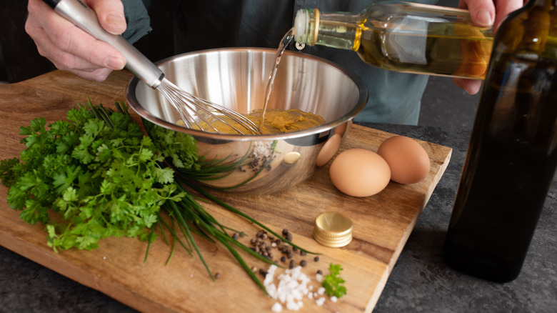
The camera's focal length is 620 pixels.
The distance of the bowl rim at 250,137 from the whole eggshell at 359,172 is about 11.2 cm.
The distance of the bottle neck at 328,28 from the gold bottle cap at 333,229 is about 17.8 cm.
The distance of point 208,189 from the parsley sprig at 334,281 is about 16.7 cm.
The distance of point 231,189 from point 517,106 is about 25.7 cm.
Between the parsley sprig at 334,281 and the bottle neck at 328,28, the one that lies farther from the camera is the bottle neck.
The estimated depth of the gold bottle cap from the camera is 52.0 cm.
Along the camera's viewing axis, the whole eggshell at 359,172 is 55.9 cm out.
